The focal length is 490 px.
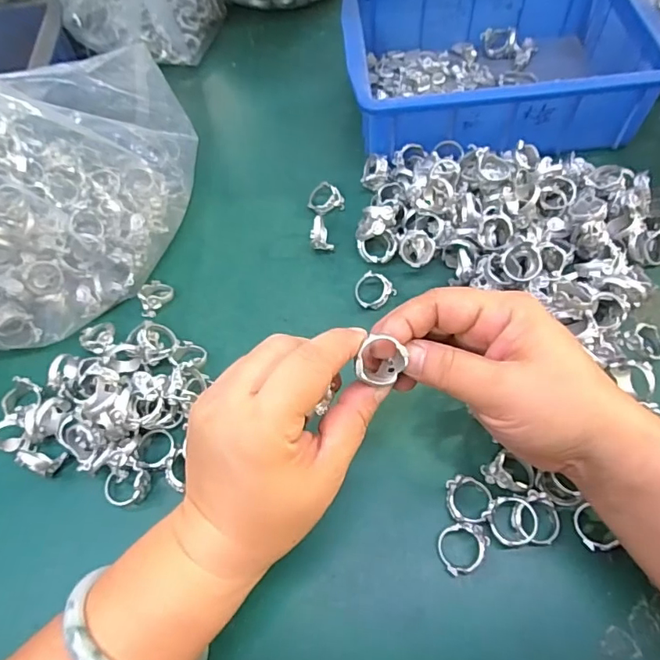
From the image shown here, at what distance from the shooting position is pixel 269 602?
265 mm

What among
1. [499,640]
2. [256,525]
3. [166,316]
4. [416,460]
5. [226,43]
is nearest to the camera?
[256,525]

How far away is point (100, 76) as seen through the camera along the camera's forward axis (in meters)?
0.409

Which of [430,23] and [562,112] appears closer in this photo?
[562,112]

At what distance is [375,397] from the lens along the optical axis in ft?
0.761

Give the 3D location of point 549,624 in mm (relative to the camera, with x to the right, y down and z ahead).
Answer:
(115, 155, 258)

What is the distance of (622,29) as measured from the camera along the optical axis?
411 millimetres

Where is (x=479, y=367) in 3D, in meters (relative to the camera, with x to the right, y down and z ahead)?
(0.066, 0.017, 0.217)

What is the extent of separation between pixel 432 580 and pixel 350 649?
56 mm

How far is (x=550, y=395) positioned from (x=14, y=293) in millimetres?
338

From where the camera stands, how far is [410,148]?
39.9cm

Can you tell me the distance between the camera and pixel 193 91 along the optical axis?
0.509 metres

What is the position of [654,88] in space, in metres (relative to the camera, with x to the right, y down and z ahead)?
(0.240, -0.179, 0.364)

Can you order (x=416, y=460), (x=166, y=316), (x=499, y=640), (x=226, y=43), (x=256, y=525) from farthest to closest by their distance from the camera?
(x=226, y=43) > (x=166, y=316) > (x=416, y=460) > (x=499, y=640) > (x=256, y=525)

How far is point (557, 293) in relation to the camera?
1.030 feet

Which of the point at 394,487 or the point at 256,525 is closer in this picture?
the point at 256,525

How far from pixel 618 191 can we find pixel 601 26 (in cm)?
19.0

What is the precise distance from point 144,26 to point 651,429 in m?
0.539

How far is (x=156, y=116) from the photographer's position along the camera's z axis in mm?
430

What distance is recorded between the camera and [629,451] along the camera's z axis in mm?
209

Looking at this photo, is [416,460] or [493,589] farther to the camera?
[416,460]

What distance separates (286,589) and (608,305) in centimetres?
27.4

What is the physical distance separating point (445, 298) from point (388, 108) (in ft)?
0.669
